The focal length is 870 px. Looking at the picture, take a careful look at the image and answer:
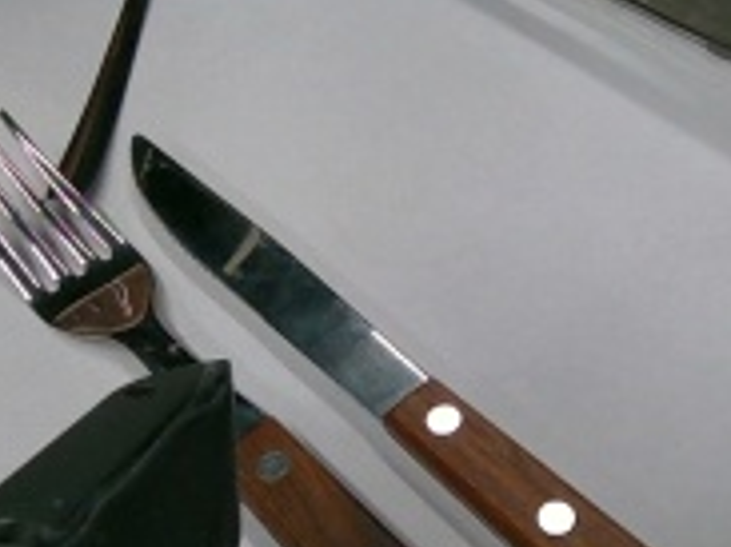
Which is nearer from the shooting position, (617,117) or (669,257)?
(669,257)

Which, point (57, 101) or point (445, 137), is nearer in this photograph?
point (445, 137)

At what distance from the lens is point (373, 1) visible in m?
0.260

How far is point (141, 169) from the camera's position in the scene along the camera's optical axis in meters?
0.218

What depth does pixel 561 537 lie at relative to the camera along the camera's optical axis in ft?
0.427

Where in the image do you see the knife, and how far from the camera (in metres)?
(533, 513), 0.134 metres

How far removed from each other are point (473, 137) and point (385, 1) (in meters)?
0.068

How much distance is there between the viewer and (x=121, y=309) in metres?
0.188

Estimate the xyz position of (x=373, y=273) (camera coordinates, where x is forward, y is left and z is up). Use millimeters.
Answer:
(186, -2, 0)

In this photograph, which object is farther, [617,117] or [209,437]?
[617,117]

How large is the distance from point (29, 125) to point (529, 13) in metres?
0.136

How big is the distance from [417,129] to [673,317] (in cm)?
8.2

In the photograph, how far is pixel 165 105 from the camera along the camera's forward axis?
239 millimetres

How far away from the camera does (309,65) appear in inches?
9.54

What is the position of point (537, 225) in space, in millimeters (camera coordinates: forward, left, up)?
(189, -38, 10)

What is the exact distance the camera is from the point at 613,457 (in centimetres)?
14.7

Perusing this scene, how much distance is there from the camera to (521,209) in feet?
0.632

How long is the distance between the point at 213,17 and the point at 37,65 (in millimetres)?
49
